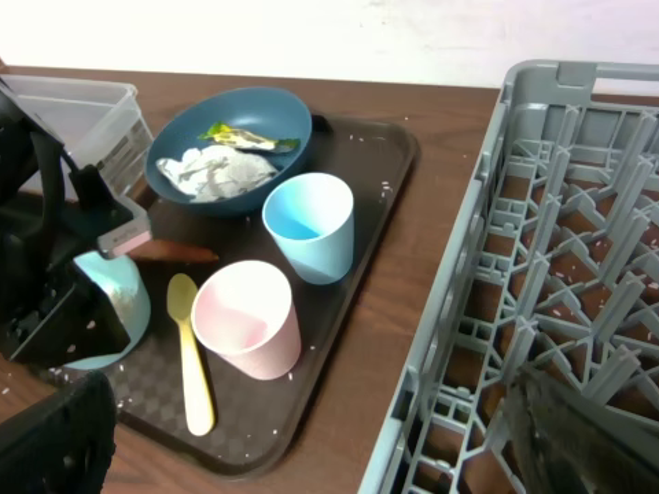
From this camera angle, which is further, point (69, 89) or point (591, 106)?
point (69, 89)

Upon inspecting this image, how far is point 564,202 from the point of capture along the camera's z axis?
42.4 cm

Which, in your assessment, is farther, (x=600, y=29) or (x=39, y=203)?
(x=600, y=29)

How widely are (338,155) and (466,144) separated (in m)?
0.144

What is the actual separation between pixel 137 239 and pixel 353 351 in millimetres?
196

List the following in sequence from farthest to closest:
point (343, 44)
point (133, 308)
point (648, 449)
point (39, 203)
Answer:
point (343, 44) → point (133, 308) → point (39, 203) → point (648, 449)

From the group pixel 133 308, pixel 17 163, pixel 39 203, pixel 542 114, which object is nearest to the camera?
pixel 17 163

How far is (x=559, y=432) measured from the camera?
79 millimetres

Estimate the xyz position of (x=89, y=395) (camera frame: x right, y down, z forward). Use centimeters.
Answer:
(-4.6, 2.9, 8.3)

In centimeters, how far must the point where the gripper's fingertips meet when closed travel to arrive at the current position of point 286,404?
28.0

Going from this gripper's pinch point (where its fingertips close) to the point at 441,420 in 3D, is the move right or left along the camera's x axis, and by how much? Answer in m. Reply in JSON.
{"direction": "right", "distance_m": 0.085}

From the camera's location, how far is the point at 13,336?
271 mm

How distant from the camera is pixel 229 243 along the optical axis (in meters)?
0.471

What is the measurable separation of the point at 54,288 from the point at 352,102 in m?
0.433

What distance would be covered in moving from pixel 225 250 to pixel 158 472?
21.6 cm

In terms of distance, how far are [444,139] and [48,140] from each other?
0.405 meters

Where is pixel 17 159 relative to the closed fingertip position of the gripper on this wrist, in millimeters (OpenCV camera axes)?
(-170, -84, 144)

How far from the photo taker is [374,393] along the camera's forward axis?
35.5 centimetres

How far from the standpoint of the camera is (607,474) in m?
0.068

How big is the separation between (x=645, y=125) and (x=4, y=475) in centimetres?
50.0

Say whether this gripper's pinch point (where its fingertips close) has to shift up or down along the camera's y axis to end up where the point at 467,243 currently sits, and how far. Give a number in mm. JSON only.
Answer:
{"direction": "up", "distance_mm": 37}

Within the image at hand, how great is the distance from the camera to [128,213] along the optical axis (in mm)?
315

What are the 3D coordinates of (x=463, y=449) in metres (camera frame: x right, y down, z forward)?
(0.090, 0.137, 0.307)

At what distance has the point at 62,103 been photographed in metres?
0.610

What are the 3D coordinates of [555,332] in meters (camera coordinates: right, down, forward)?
(0.173, 0.066, 0.353)

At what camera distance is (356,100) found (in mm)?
591

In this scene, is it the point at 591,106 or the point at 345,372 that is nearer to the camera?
the point at 345,372
